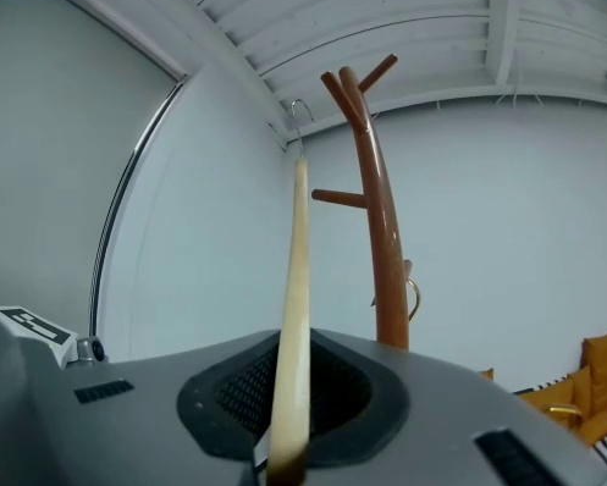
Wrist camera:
In camera coordinates, the stand located at (384, 238) has a depth of 192mm.
Relative to the camera, point (283, 78) sits at a depth of 1211mm.
Depth comparison of point (230, 228) and point (259, 187): the farther is point (259, 187).
The distance from the camera to point (463, 252) is 898mm.
